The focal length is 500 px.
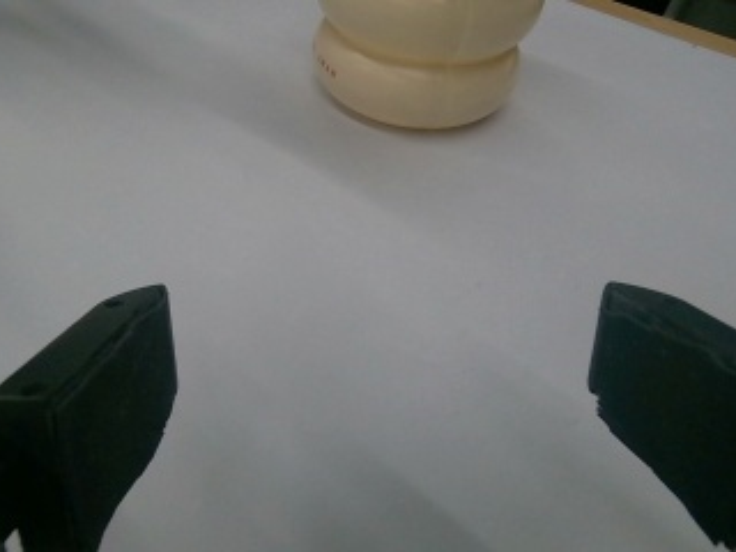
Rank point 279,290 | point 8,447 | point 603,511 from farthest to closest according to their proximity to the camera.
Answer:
point 279,290, point 603,511, point 8,447

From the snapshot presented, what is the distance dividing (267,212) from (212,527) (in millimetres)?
115

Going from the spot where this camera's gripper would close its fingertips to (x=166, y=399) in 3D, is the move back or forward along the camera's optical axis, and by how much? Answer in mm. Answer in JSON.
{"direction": "back", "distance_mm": 23}

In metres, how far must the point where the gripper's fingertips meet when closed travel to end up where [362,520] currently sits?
0.057

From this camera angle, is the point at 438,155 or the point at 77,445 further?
the point at 438,155

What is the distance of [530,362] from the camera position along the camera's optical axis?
164mm

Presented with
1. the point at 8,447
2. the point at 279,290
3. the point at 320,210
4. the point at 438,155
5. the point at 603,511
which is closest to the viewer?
the point at 8,447

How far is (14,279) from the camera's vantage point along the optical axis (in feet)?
0.533

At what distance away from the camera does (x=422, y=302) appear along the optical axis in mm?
175

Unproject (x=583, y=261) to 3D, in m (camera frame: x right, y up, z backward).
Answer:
(0.082, 0.006, -0.197)

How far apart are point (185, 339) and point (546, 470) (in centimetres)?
11.3

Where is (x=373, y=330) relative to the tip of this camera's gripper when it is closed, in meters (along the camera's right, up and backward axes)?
(-0.001, -0.011, -0.052)

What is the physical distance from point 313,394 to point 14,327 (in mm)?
97

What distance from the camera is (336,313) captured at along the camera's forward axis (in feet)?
0.551

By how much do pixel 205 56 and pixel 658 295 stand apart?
0.869ft

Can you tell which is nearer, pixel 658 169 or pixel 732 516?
pixel 732 516

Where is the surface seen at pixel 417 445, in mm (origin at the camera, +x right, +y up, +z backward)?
(14, -47, -141)

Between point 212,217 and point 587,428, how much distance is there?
0.148 metres

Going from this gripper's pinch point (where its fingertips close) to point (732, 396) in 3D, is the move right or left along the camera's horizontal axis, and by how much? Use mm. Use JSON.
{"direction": "right", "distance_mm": 45}

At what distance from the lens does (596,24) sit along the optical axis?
356 millimetres

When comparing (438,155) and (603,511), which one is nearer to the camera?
(603,511)

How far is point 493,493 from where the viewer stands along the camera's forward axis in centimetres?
13.5

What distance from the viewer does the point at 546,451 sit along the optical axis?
0.144m

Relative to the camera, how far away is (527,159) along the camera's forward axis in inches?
9.38

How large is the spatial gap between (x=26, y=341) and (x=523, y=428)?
0.502ft

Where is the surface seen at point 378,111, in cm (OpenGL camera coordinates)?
(0.4, 7.6, -23.2)

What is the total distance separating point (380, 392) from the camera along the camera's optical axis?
0.151 metres
